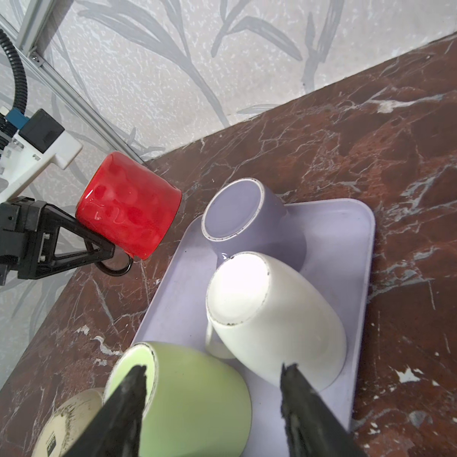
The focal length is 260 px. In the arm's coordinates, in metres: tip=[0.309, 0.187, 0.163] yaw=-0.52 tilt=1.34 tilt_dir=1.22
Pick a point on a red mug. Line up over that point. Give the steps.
Red mug: at (129, 206)
Where the gripper would land: (338, 445)
Gap right in the picture ≈ -0.096 m
Gap up in the picture ≈ 0.170 m
Picture right, in the arm's axes = (cos(yaw), sin(yaw)) = (cos(-0.52), sin(-0.52)) = (0.868, -0.497)
Picture up, in the arm's axes = (-sin(yaw), cos(yaw)) = (0.497, 0.868)
Move = gap right · picture right + gap up · picture up = -0.096 · (0.868, -0.497) + 0.170 · (0.497, 0.868) = (0.001, 0.195) m
Target = tip + move = (0.309, 0.187) + (0.001, 0.195) = (0.310, 0.382) m
Length of the move = √(0.001² + 0.195²) = 0.195 m
Lined up before moving (within 0.02 m)? 0.195 ≥ 0.02, so no
